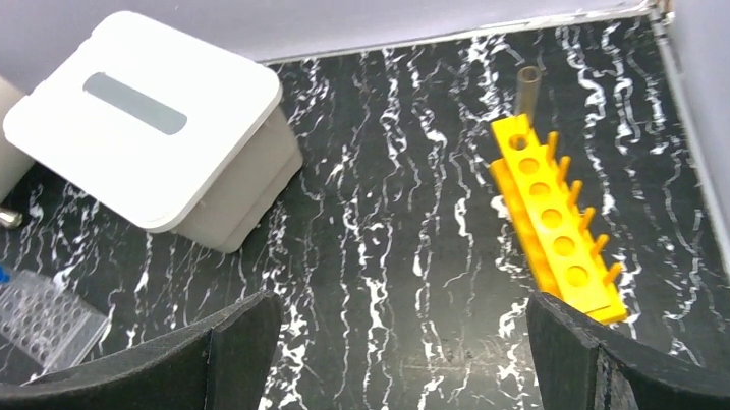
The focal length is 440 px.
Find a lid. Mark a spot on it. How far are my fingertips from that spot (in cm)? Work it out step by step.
Where the fingertips would meet: at (400, 301), depth ≈ 14.9 cm
Lid: at (149, 109), depth ≈ 48.4 cm
Ahead = object depth - fingertip depth = 48.4 - 14.9 = 33.5 cm
Right of the fingertips ≈ -29.7 cm
Down from the fingertips ≈ -17.2 cm
Total distance = √(ahead² + right² + down²) = √(33.5² + (-29.7)² + (-17.2)²) = 48.0 cm
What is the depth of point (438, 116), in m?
0.62
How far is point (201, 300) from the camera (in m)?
0.56
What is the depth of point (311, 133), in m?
0.64
